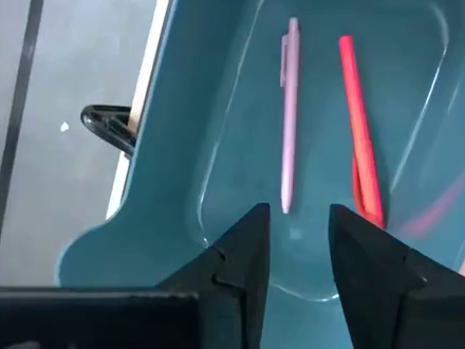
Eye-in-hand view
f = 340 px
**Which direction should a lid resting on the red-orange pen at x=367, y=188 be shifted in the image to cover the pale pink pen at x=291, y=38 instead, right or left?
(1) right
(2) left**
(2)

**If a cloth is pulled across the picture starting from the right edge, which gets covered first: the pale pink pen at x=291, y=38 or the red-orange pen at x=367, y=188?
(1) the red-orange pen
(2) the pale pink pen**
(1)

